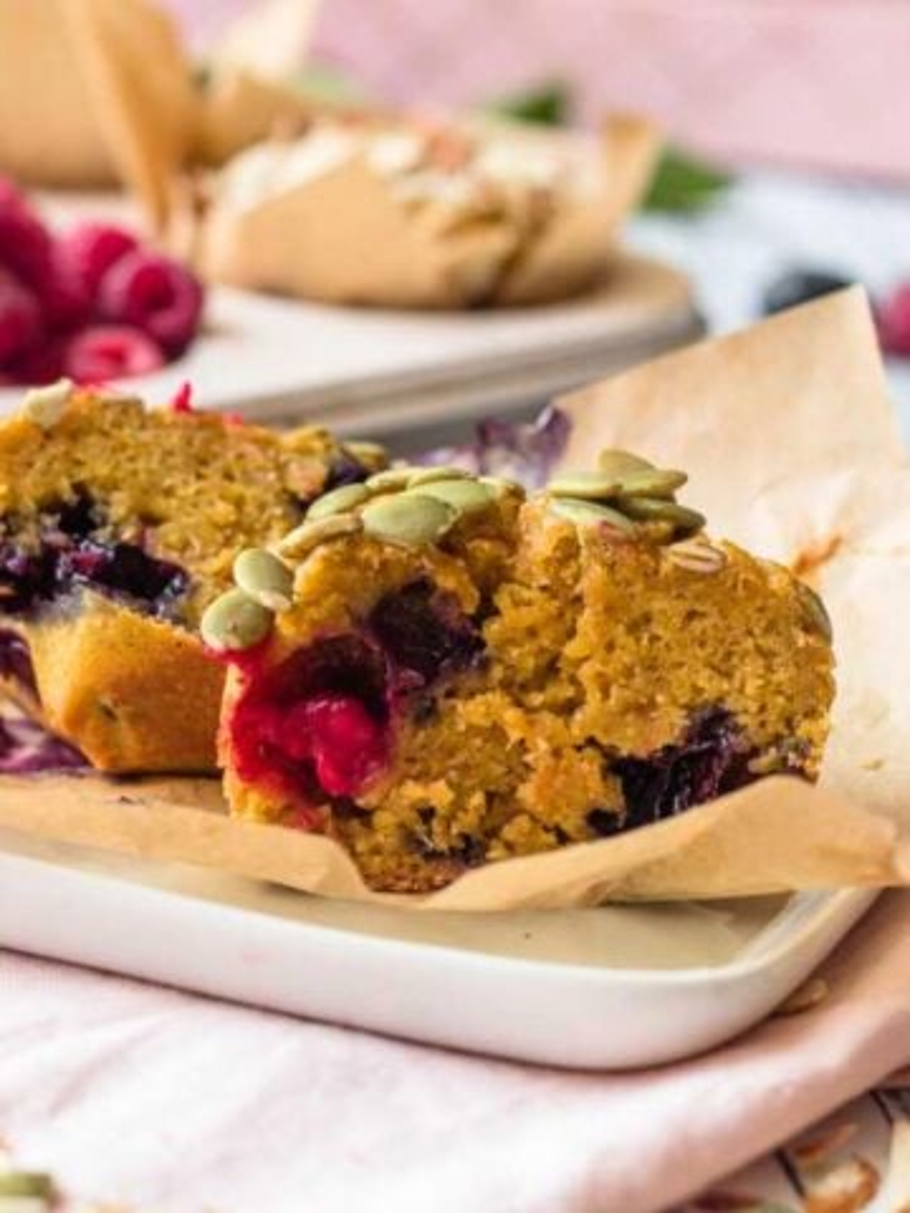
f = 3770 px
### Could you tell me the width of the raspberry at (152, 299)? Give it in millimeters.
18 mm

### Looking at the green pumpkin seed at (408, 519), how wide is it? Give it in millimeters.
6 mm

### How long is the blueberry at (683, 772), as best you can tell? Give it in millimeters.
19 mm

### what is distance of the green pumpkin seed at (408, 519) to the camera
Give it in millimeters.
416 mm

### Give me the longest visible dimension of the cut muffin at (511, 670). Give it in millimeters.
67 mm

